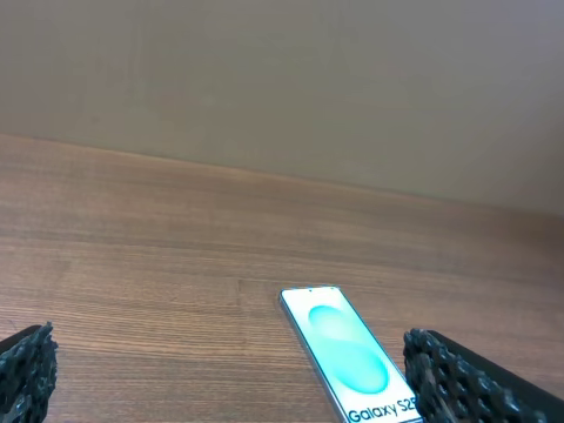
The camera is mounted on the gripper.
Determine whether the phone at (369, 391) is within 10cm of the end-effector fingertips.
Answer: no
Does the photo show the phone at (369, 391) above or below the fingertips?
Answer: below
